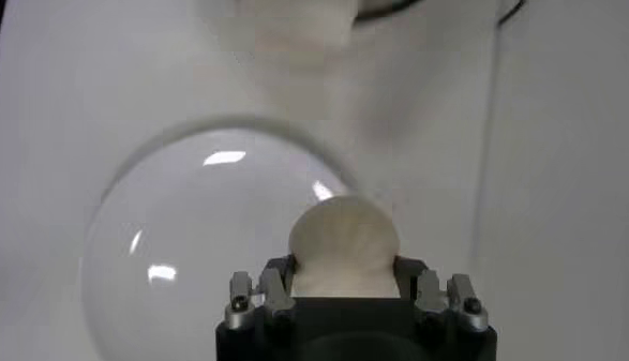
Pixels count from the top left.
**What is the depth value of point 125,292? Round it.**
Maybe 38 cm.

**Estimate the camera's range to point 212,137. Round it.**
Somewhere near 39 cm.

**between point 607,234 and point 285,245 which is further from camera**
Point 607,234 is further.

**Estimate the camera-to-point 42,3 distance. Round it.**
It's 39 cm away.

